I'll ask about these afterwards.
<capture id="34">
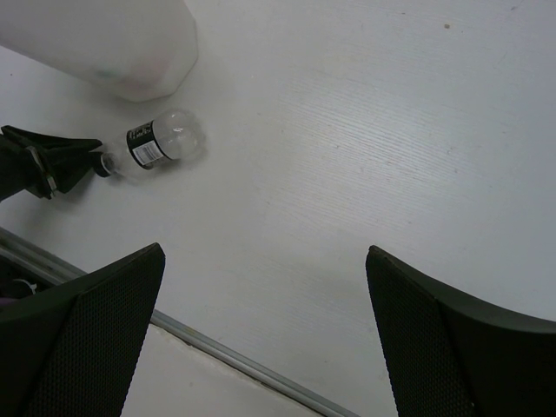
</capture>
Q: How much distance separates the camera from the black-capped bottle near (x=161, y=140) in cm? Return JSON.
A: {"value_cm": 43.5}
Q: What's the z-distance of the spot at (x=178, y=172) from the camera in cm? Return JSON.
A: {"value_cm": 48.2}
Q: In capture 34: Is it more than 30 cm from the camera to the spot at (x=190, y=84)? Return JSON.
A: {"value": true}
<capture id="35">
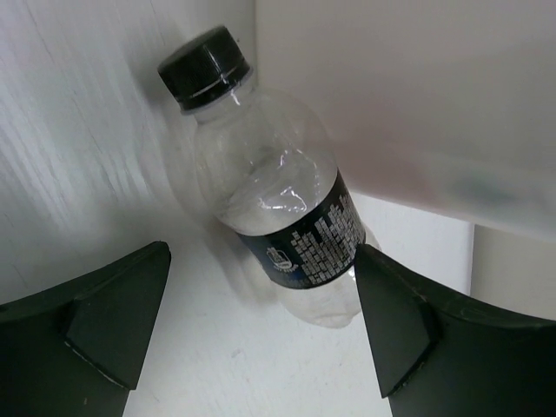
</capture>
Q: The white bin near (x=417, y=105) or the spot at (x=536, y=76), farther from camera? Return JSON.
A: {"value": "white bin near (x=417, y=105)"}
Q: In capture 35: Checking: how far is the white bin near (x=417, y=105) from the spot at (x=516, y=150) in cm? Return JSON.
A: {"value_cm": 3.4}
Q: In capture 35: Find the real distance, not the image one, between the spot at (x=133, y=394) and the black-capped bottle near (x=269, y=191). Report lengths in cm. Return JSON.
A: {"value_cm": 11.4}
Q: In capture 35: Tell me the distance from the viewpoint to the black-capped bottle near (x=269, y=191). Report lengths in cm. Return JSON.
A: {"value_cm": 12.6}
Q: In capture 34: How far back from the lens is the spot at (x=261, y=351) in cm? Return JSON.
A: {"value_cm": 43.5}
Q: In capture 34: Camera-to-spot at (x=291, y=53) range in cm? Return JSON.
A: {"value_cm": 45.7}
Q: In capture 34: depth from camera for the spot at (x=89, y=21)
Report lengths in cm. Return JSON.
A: {"value_cm": 31.4}
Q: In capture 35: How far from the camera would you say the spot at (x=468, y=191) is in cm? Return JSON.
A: {"value_cm": 12.6}
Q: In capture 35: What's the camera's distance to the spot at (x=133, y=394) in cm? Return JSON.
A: {"value_cm": 15.4}
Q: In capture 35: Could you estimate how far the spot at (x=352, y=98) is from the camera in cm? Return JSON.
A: {"value_cm": 13.6}
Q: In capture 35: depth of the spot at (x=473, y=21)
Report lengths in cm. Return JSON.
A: {"value_cm": 9.7}
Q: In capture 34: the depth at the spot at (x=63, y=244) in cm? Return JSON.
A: {"value_cm": 51.9}
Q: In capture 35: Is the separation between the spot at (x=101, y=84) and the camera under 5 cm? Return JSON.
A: {"value": false}
